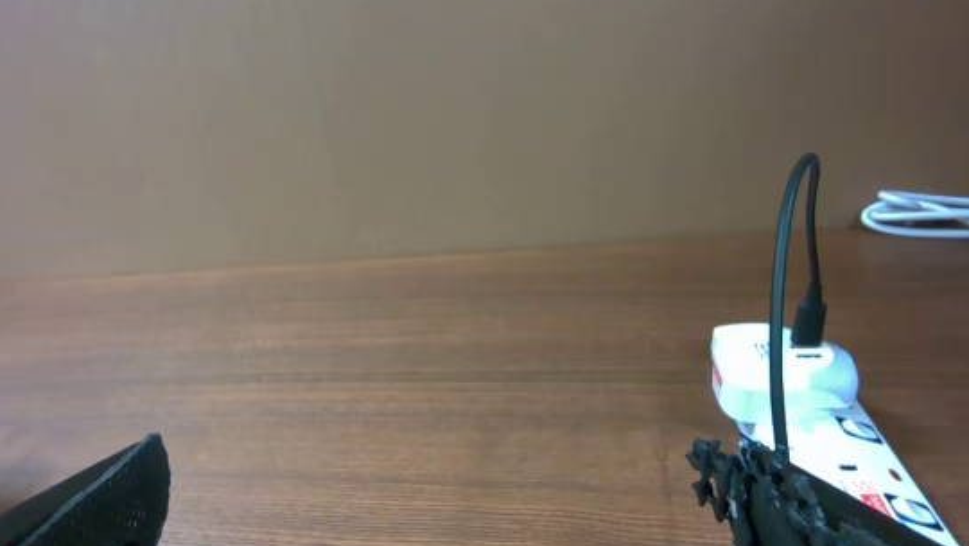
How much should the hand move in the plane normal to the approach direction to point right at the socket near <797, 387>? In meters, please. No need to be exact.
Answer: Right by 0.19 meters / down by 0.12 meters
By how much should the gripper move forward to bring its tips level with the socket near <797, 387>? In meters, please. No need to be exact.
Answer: 0.18 meters
